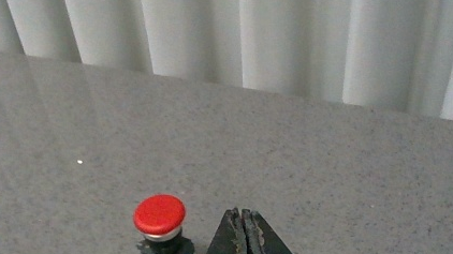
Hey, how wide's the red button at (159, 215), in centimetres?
About 3.8 cm.
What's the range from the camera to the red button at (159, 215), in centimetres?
About 30.8 cm.
